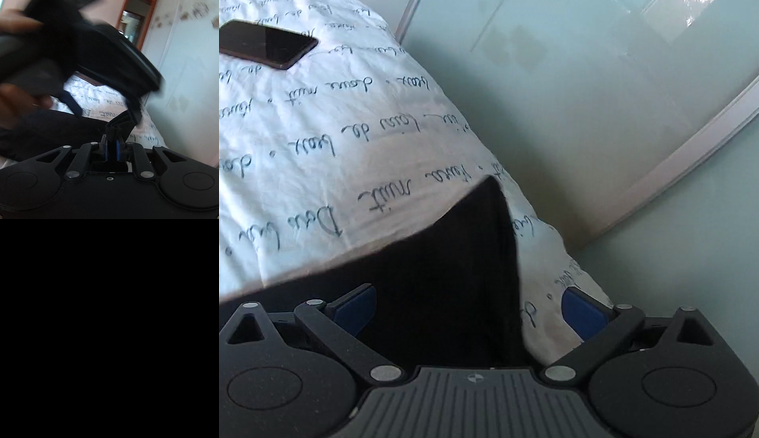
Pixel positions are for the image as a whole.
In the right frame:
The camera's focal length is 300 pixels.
Question: Check if point [251, 267] is closer to camera than the dark phone @ [259, 44].
Answer: Yes

Question: How much is the distance from point [348, 118] to the dark phone @ [259, 44]?
Answer: 16.5 cm

Question: distance camera point [695, 331]
Answer: Roughly 7.2 cm from the viewpoint.

Question: Can you tell me which is farther away, point [562, 172] or point [348, 118]?
Answer: Point [562, 172] is farther.

Question: please estimate depth for point [247, 318]
Answer: Roughly 6.8 cm from the viewpoint.

Question: Nearer to camera: point [401, 318], or point [623, 299]?
Answer: Should be point [401, 318].

Question: how far away is point [401, 318] from point [247, 318]
Answer: Roughly 10.0 cm in a straight line.

